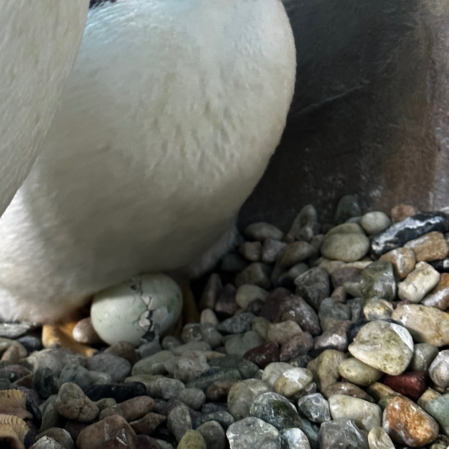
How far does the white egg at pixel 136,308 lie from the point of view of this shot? About 81.8 cm.
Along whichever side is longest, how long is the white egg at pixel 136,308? Probably 6.7 cm.
